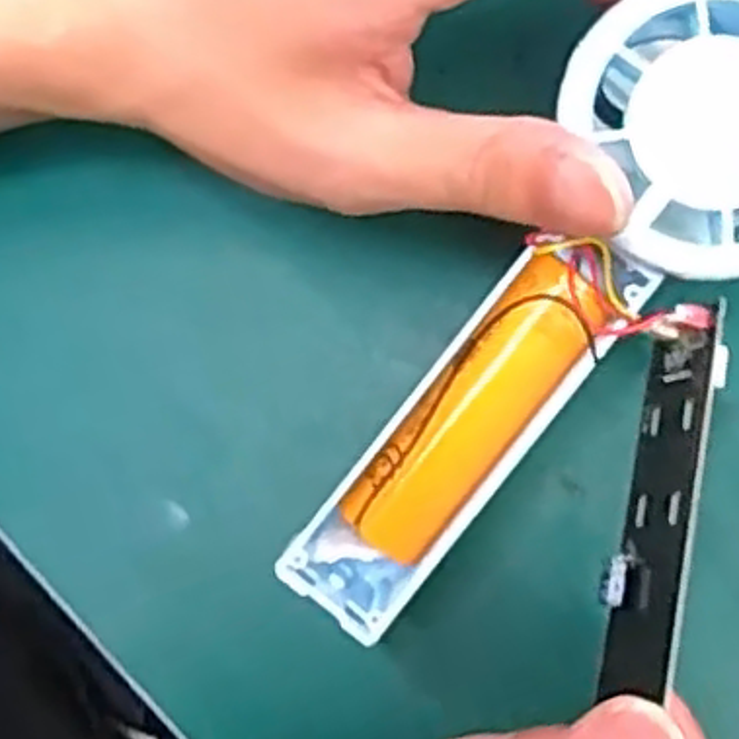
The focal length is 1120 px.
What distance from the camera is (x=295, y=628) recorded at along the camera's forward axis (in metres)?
0.272

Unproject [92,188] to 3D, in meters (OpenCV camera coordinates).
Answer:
(-0.070, -0.047, 0.289)

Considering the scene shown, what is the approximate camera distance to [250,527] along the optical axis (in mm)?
275

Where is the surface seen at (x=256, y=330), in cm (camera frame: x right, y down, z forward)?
(-2.8, -1.0, 28.1)

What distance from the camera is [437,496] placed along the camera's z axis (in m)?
0.239

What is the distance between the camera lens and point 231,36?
21.2 cm

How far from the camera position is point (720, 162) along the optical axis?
202 mm

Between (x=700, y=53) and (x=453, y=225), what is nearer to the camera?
(x=700, y=53)

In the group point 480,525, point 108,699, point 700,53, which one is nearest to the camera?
point 700,53

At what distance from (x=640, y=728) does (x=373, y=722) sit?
9.2 cm

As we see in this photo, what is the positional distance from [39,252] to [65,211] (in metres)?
0.012

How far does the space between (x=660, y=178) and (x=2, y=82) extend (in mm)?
140

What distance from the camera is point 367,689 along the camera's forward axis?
26.6cm

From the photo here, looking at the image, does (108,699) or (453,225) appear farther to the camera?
(108,699)

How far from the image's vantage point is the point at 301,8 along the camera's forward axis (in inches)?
7.95

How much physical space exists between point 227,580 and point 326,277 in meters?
0.075

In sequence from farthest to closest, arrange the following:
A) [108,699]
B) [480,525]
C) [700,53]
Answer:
1. [108,699]
2. [480,525]
3. [700,53]

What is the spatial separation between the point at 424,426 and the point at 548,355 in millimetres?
30

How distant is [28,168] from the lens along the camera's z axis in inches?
11.54

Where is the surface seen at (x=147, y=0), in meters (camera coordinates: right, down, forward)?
(-0.045, -0.075, 0.224)

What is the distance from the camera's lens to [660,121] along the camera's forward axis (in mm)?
202

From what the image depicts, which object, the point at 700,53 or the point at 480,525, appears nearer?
the point at 700,53

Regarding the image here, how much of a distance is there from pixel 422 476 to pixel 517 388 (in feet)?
0.090
